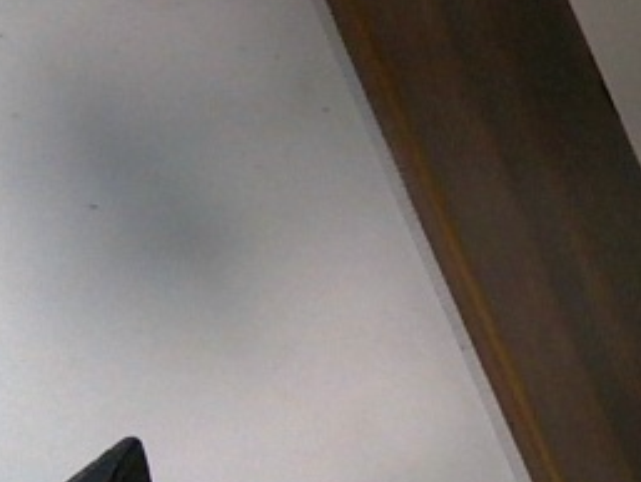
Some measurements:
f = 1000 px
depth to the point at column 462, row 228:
23.8 cm
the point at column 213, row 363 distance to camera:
24.0 cm
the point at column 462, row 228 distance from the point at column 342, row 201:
3.4 cm
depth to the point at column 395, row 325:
25.2 cm
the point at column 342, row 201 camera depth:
25.6 cm
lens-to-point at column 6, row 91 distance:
24.3 cm
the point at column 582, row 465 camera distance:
22.3 cm
